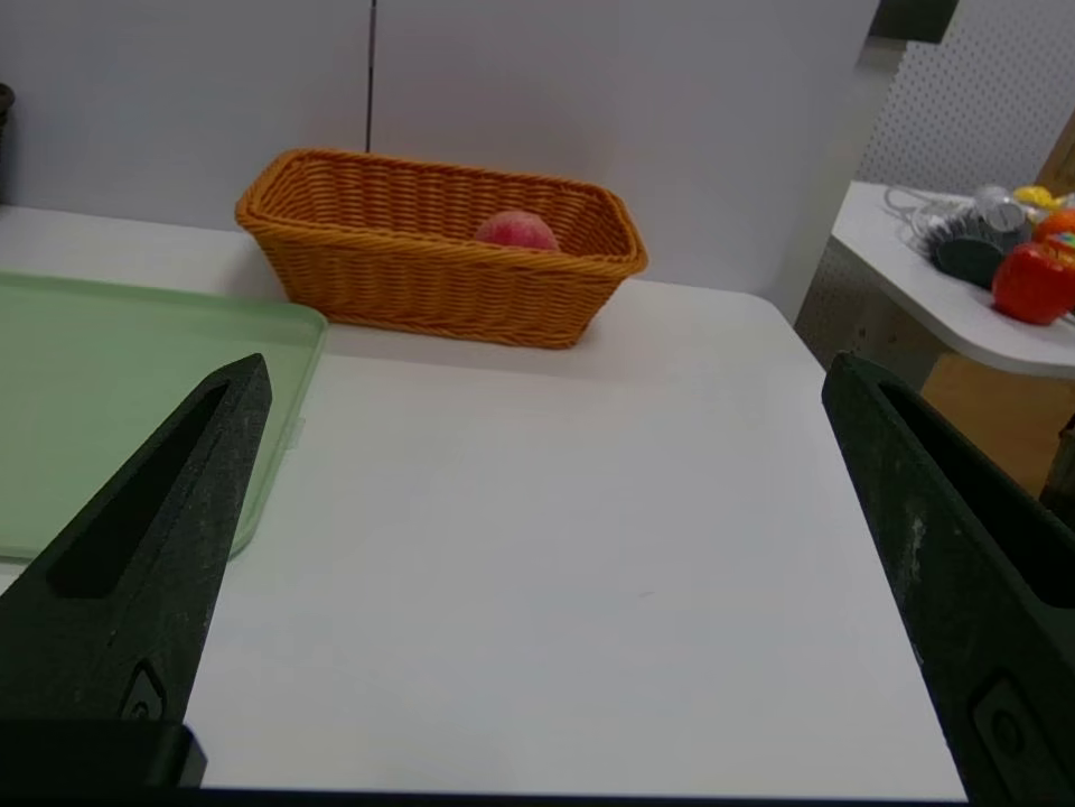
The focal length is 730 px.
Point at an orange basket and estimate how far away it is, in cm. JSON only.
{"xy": [478, 281], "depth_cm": 51.0}
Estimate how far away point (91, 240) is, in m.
0.625
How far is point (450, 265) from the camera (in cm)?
49.9
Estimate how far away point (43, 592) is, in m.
0.072
